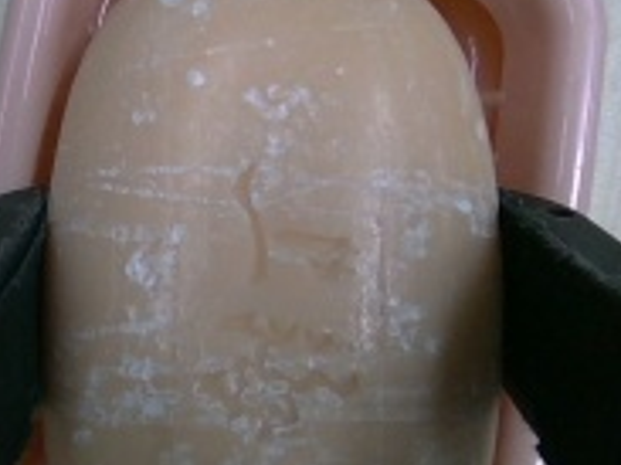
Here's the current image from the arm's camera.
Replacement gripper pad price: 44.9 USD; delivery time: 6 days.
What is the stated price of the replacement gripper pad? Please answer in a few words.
44.9 USD
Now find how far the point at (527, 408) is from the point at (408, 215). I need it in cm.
approx 2.7 cm
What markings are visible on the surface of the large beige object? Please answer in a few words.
White flecks, scratches and shallow grooves
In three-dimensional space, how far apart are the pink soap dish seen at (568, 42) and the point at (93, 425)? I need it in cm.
9.1 cm or so.
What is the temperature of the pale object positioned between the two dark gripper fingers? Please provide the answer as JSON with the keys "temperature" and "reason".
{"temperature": null, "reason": "The temperature cannot be determined from a photograph."}
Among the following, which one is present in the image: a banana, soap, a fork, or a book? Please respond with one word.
Soap
